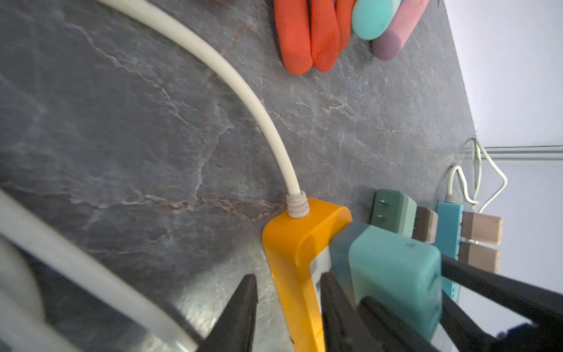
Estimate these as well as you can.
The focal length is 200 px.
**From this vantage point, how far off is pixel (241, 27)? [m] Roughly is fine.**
0.10 m.

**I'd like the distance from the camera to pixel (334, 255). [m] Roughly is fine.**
0.11 m.

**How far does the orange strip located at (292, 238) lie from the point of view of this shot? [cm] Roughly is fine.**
10 cm.

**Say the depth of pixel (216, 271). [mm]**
104 mm.

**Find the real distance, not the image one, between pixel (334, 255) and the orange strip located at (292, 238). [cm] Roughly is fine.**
3 cm.

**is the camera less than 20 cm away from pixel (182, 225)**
Yes.

